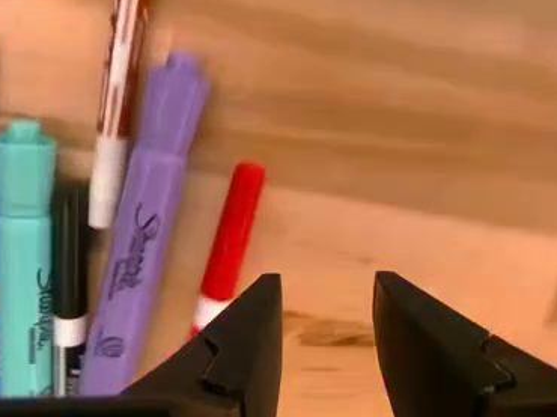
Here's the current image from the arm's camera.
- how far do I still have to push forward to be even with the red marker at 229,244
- 50 mm
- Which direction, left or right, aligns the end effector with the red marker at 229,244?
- left
